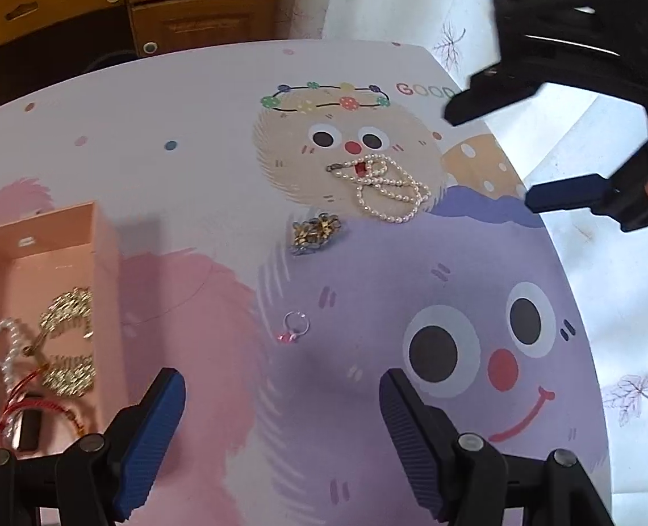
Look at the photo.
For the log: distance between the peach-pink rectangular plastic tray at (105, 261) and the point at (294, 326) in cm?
12.9 centimeters
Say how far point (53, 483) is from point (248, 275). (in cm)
18.6 centimeters
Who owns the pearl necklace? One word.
Unknown
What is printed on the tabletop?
Fuzzy cartoon characters with faces
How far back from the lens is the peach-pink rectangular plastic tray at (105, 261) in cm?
18.5 centimeters
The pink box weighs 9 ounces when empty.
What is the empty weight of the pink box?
9 ounces
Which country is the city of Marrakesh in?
Morocco
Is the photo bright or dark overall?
It is fairly bright, with pale light across the tabletop.
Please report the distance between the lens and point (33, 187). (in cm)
21.9 centimeters
